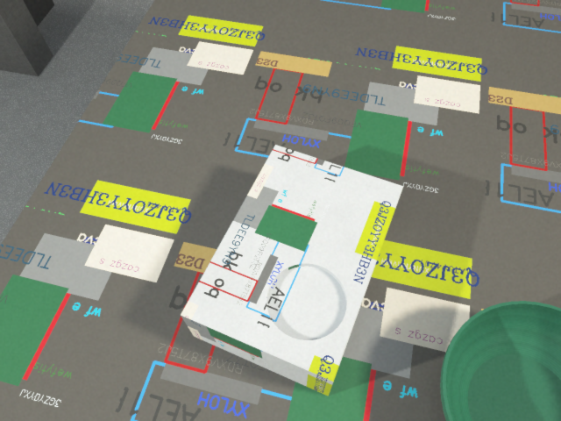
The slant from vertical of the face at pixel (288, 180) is 90 deg.
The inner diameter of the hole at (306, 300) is 4 cm.
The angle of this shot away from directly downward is 31 deg.
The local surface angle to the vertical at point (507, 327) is 41 deg.
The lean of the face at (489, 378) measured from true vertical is 90 deg.
